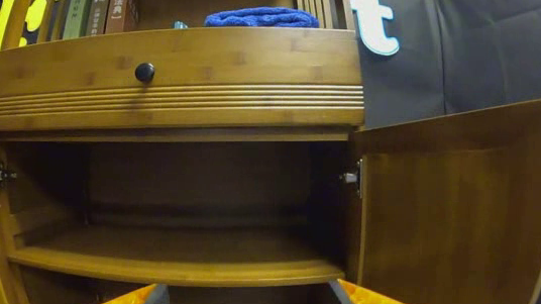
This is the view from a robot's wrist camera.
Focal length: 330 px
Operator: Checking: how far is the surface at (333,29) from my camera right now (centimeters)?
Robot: 42 centimeters
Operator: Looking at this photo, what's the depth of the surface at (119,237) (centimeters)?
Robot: 56 centimeters
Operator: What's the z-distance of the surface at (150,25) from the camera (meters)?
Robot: 0.76 meters
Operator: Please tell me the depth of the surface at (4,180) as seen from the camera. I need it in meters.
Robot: 0.37 meters
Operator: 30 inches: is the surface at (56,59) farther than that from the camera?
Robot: no
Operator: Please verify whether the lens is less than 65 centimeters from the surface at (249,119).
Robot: yes
